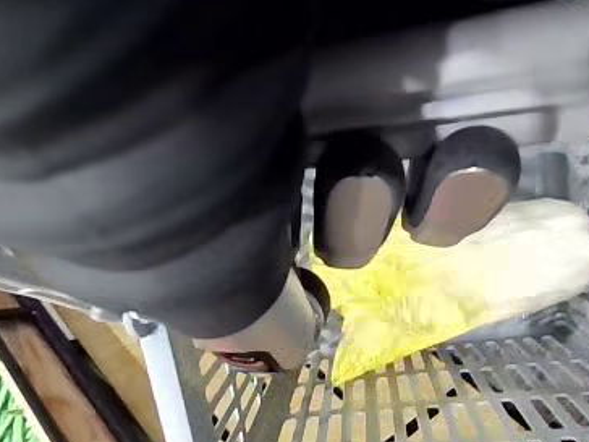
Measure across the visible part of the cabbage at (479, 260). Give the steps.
Actual span: about 17.7 cm
Opposite edges: (340, 314), (588, 219)
Span in the image = sqrt((588 - 340)^2 + (314 - 219)^2) = 266 px
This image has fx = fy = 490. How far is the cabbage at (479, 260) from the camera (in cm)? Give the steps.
Distance from the camera = focal length * actual span / span in the image = 490 * 17.7 / 266 = 32.6 cm
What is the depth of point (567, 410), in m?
0.300
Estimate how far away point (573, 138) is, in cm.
9.2
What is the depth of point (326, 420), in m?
0.335
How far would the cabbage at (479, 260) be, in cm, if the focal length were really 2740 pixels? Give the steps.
Distance from the camera = focal length * actual span / span in the image = 2740 * 17.7 / 266 = 182.3 cm
